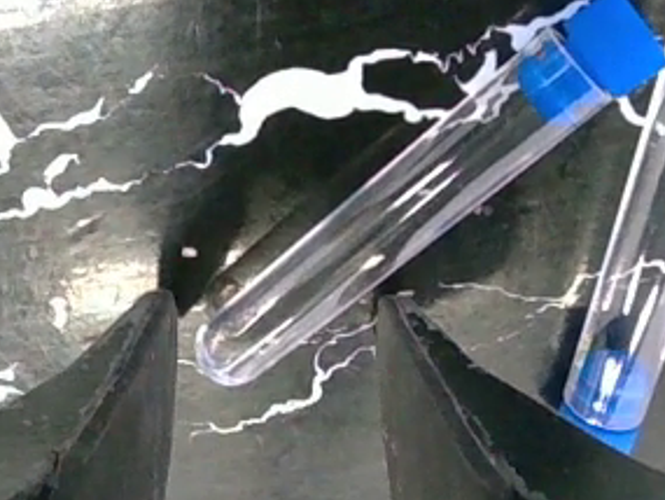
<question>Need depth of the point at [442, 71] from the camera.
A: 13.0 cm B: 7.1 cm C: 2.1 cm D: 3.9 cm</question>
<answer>A</answer>
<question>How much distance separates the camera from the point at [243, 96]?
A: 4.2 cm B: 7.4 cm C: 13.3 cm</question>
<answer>C</answer>
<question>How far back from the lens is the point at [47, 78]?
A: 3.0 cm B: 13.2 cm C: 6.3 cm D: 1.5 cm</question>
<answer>B</answer>
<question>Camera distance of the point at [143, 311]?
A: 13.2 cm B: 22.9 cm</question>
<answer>A</answer>
